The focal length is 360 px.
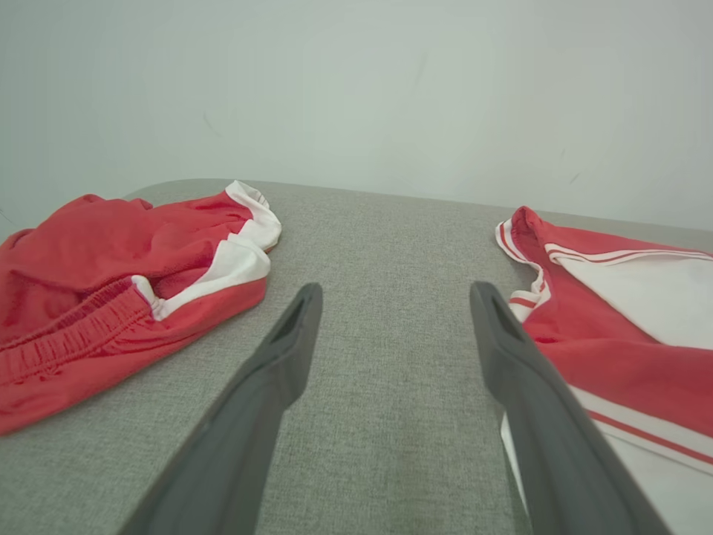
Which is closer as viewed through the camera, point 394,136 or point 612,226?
point 612,226

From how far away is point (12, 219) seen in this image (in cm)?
75.4

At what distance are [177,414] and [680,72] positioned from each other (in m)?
0.741

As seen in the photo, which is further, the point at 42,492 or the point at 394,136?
the point at 394,136

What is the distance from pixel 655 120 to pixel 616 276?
1.449ft

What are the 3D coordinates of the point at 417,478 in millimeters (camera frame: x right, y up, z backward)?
(29, -98, -160)

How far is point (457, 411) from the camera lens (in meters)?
0.185

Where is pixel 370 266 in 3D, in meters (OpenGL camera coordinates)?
(0.013, 0.000, -0.293)

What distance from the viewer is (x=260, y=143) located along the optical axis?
0.618 metres

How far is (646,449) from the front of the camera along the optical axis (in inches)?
6.33

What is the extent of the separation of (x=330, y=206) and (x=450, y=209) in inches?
5.34

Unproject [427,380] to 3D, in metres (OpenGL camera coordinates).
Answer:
(0.041, -0.065, -0.201)

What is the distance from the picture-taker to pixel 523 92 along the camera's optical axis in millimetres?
535

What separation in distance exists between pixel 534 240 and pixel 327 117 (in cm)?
40.7

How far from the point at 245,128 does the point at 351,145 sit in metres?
0.172

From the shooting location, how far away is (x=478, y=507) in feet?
0.489

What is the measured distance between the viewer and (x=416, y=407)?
0.188 metres

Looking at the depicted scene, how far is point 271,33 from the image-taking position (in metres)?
0.540

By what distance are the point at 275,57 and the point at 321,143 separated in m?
0.134

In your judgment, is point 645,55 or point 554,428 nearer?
point 554,428

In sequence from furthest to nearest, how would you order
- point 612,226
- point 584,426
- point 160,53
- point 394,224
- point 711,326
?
1. point 160,53
2. point 612,226
3. point 394,224
4. point 711,326
5. point 584,426

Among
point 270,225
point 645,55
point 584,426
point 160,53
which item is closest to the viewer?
point 584,426

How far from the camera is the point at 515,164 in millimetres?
587
